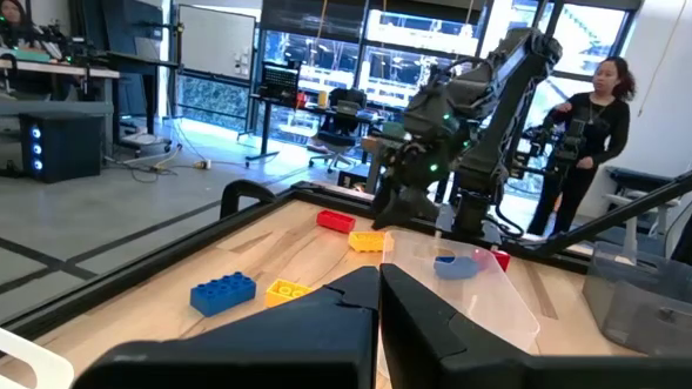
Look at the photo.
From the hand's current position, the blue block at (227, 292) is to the left.
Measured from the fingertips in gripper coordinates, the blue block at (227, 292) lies 13.6 cm left, 16.4 cm down and 26.3 cm forward.
